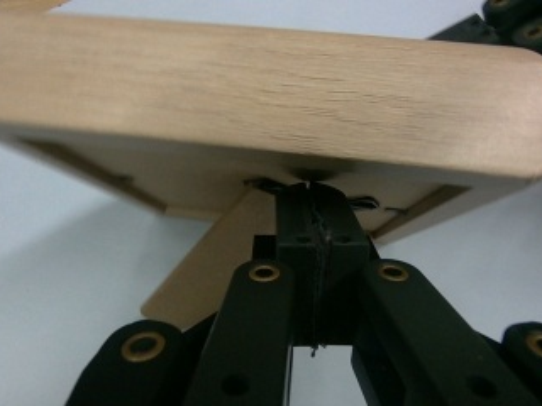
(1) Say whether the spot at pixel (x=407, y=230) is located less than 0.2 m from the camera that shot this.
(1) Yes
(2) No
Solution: 1
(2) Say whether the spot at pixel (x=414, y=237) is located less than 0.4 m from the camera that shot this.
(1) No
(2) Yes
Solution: 2
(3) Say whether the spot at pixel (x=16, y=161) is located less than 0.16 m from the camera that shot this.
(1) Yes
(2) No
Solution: 2
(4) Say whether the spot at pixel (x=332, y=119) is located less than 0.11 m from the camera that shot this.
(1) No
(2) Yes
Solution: 2
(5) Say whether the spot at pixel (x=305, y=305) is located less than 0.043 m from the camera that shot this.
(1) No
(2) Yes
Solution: 1
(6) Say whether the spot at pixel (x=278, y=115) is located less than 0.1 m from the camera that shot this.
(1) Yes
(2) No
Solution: 1
